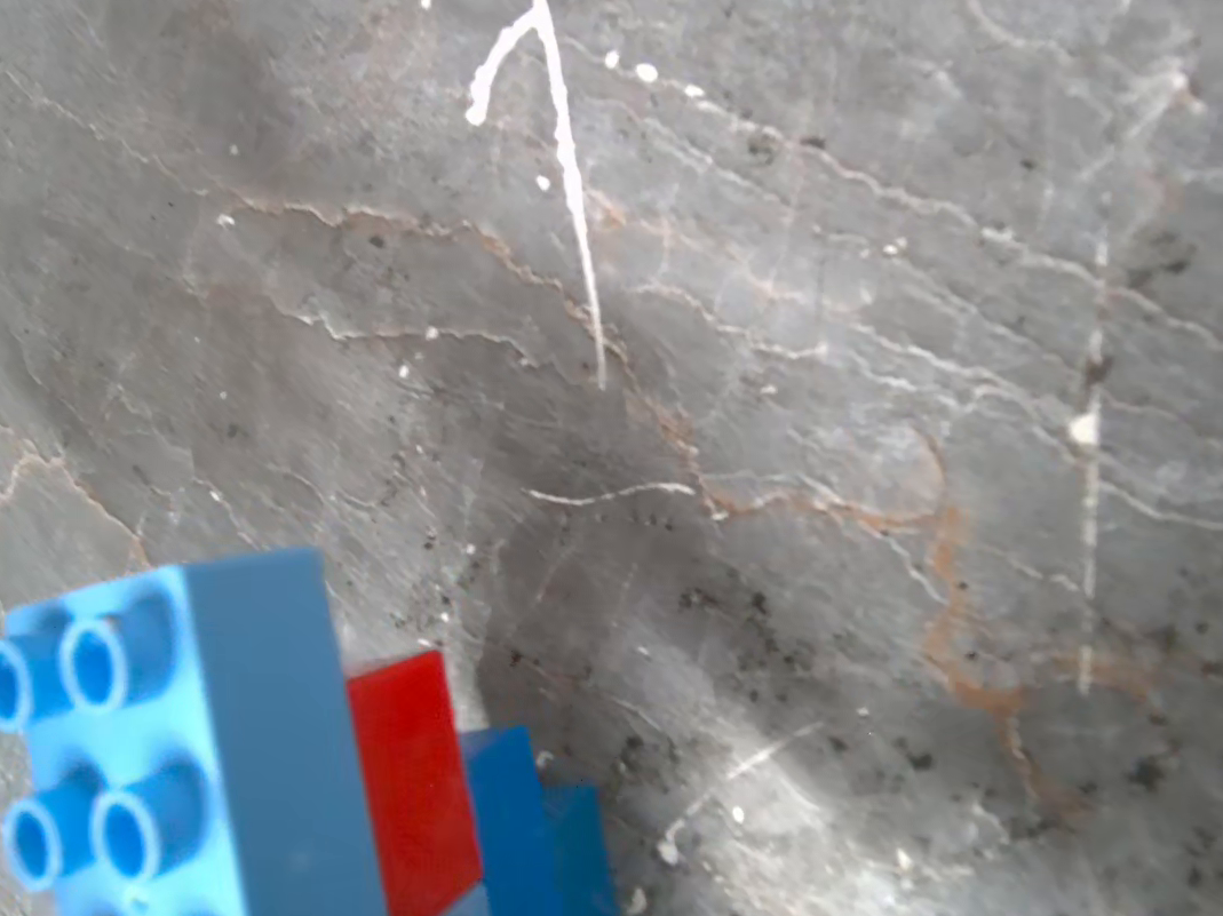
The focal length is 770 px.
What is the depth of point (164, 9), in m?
0.176
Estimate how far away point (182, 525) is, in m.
0.185
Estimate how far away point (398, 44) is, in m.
0.152
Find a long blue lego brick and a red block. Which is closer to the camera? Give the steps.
Long blue lego brick: pixel (192, 834), depth ≈ 7.9 cm
Red block: pixel (398, 700), depth ≈ 10.4 cm
Depths: 7.9 < 10.4
Answer: long blue lego brick
